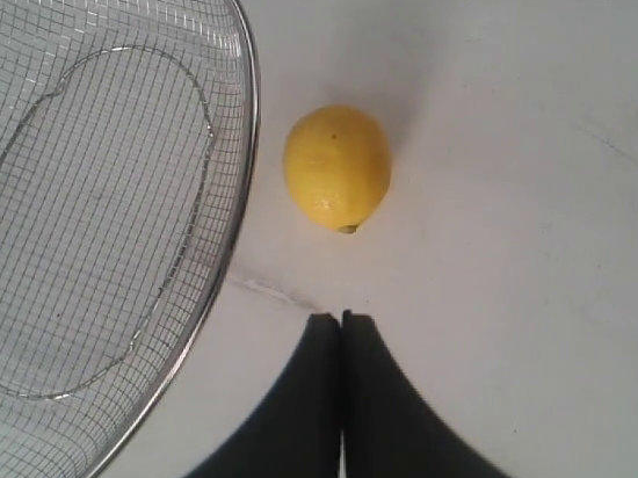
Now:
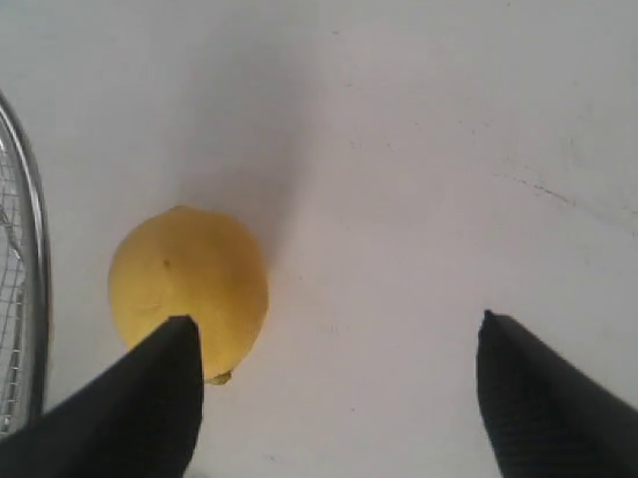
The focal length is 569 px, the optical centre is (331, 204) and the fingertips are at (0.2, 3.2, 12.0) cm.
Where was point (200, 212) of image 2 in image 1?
[356, 112]
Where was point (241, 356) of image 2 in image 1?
[367, 216]
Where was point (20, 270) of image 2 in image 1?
[210, 137]
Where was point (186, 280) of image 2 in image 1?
[346, 149]
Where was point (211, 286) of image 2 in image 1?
[360, 159]
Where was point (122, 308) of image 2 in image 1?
[295, 162]
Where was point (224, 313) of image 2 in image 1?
[365, 180]
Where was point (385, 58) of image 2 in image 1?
[502, 25]
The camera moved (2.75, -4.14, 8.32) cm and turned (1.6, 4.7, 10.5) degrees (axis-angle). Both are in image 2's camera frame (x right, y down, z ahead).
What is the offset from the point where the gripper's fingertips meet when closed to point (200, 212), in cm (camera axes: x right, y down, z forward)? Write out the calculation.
Same point in image 1: (356, 112)
Lens distortion: small
Without the rotation = (356, 112) rotated by (-1.6, -4.7, -10.5) degrees = (294, 129)
Parallax in x = 294 - 200 = 94 px
Pixels from centre = 294 - 331 = -37 px
Depth = (focal length * move right - pixels from centre * move ahead) / parallax = (569 * 2.75 - (-37) * 8.32) / 94 = (1564.75 - (-307.84)) / 94 = 1872.59 / 94 = 19.9 cm
Right of the camera = (x - centre x) * depth / focal length = (200 - 331) * 19.9 / 569 = -4.6 cm
Down from the camera = (y - centre y) * depth / focal length = (212 - 204) * 19.9 / 569 = 0.3 cm
From the fingertips = (right, down, depth) - fingertips = (-4.6, 0.3, 19.9) - (0.2, 3.2, 12.0) = (-4.8, -2.9, 7.9) cm
Would closing now pinch that exact spot? no
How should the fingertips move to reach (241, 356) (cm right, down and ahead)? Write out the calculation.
Same point in image 1: (367, 216)
Lens distortion: small
Without the rotation = (367, 216) rotated by (-1.6, -4.7, -10.5) degrees = (324, 229)
Parallax in y = 229 - 356 = -127 px
Pixels from centre = 229 - 204 = 25 px
Depth = (focal length * move down - pixels from centre * move ahead) / parallax = (569 * (-4.14) - 25 * 8.32) / (-127) = (-2355.66 - 208) / (-127) = -2563.66 / (-127) = 20.2 cm
Right of the camera = (x - centre x) * depth / focal length = (241 - 331) * 20.2 / 569 = -3.2 cm
Down from the camera = (y - centre y) * depth / focal length = (356 - 204) * 20.2 / 569 = 5.4 cm
From the fingertips = (right, down, depth) - fingertips = (-3.2, 5.4, 20.2) - (0.2, 3.2, 12.0) = (-3.4, 2.2, 8.2) cm
Would closing now pinch that exact spot? no
